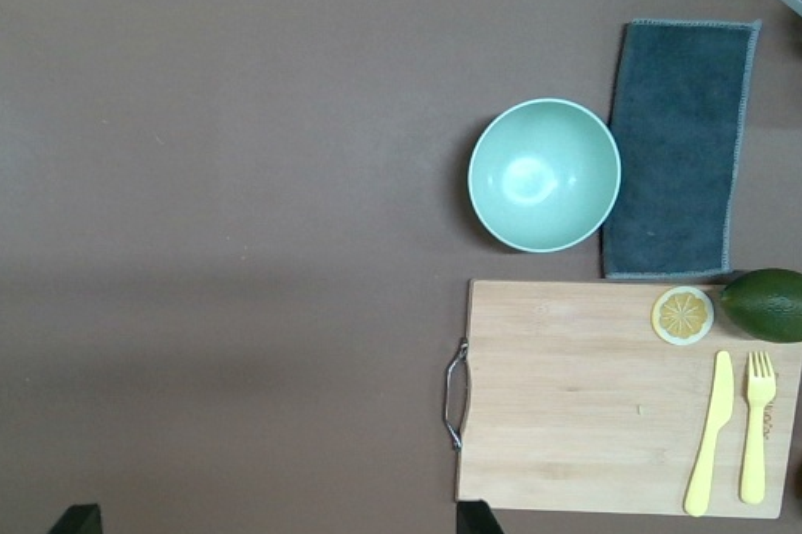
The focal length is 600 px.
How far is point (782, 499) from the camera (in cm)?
60.7
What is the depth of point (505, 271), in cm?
58.6
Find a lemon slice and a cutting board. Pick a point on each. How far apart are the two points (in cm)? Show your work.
Lemon slice: pixel (683, 310), depth ≈ 57.4 cm
Cutting board: pixel (587, 407), depth ≈ 59.4 cm
Difference across the image ≈ 12.9 cm
Depth difference = 59.4 − 57.4 = 2.0 cm
Total distance = √(difference across the image² + depth difference²) = √(12.9² + 2.0²) = 13.1 cm
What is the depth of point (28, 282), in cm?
60.2
